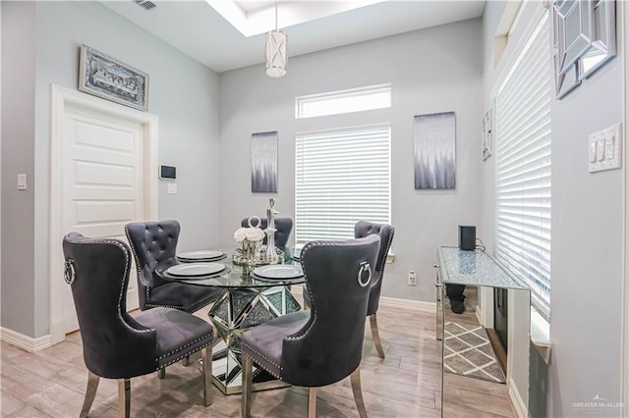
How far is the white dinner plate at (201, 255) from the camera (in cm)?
217.0
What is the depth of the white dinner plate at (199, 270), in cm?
174.3
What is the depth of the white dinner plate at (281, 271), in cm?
170.4
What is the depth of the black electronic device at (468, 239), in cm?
259.8
